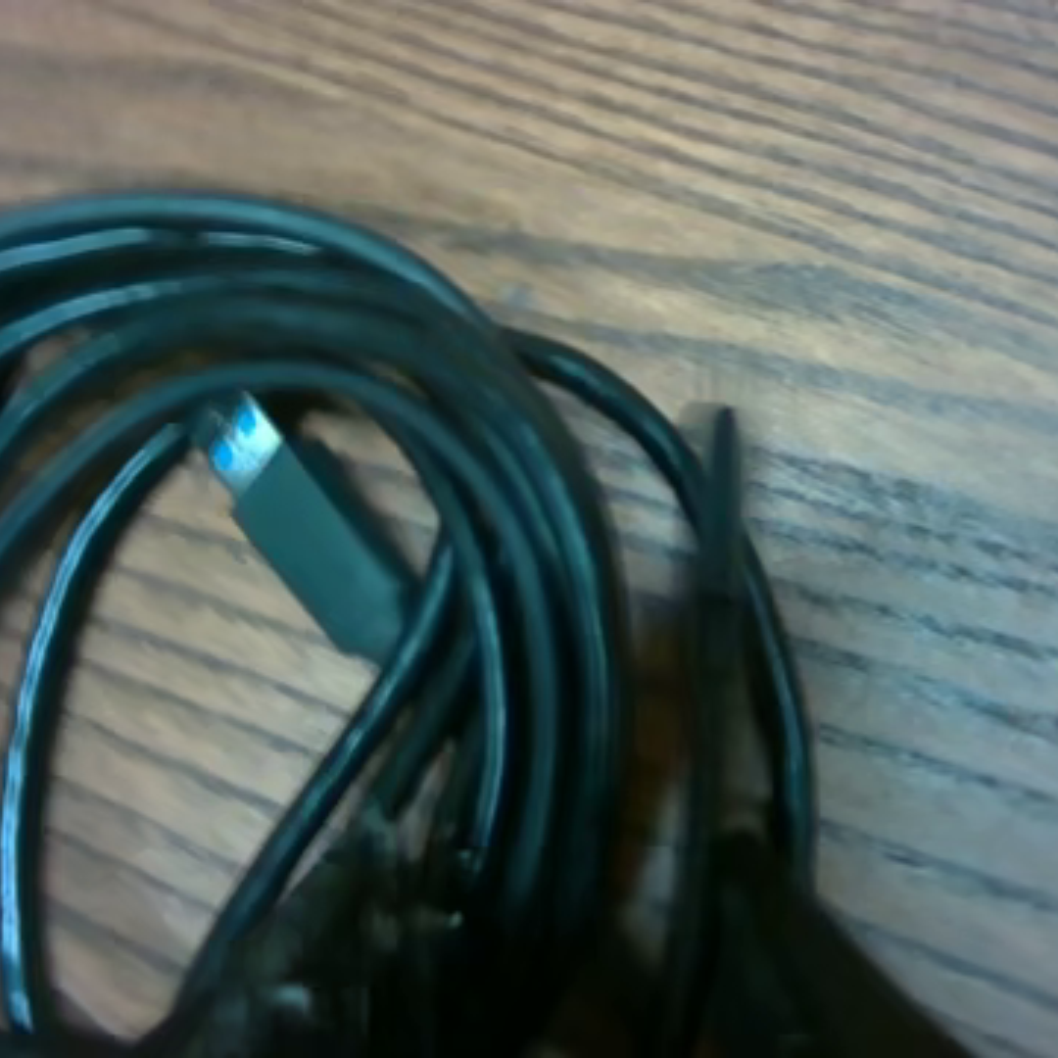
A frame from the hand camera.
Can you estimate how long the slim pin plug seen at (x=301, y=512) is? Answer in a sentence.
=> The span of the slim pin plug seen at (x=301, y=512) along its longest direction is 4 centimeters.
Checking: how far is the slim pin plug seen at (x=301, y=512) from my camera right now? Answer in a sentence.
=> Seen from the camera, the slim pin plug seen at (x=301, y=512) lies at a depth of 12 centimeters.
